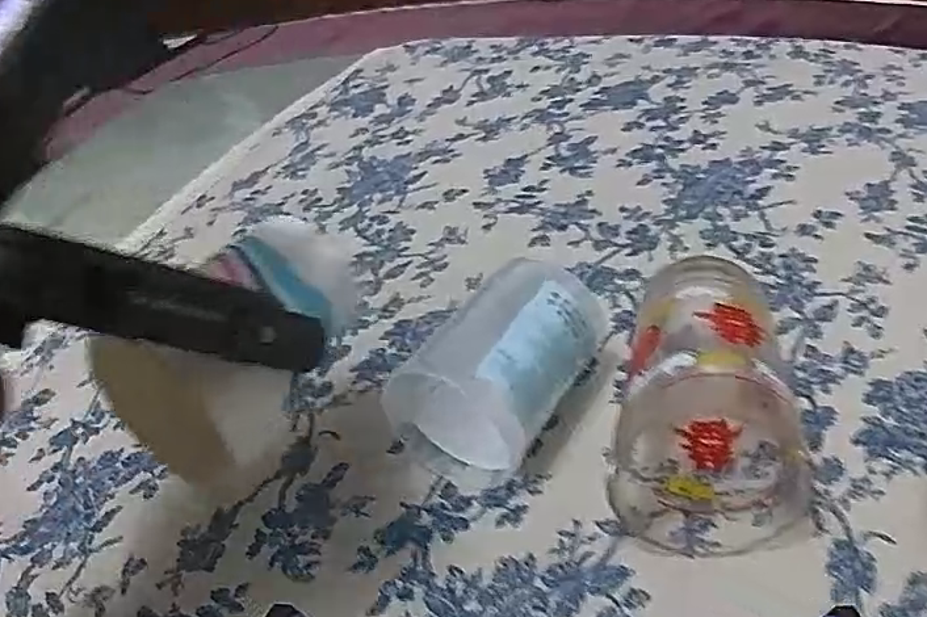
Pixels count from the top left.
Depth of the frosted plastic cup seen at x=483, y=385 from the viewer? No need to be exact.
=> 11 in
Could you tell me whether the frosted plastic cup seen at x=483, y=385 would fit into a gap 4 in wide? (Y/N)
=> Y
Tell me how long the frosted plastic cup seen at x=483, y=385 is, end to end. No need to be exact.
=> 4 in
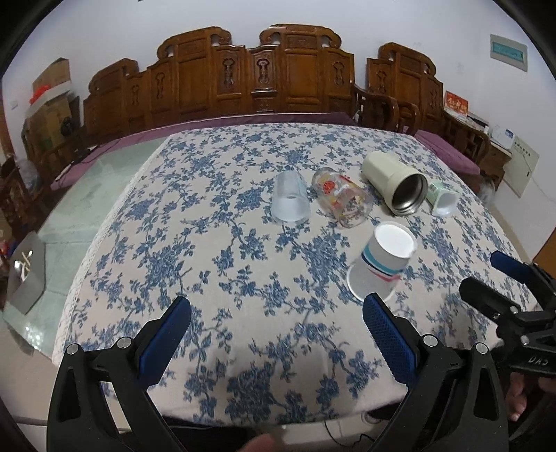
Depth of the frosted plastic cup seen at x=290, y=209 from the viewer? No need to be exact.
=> 13 in
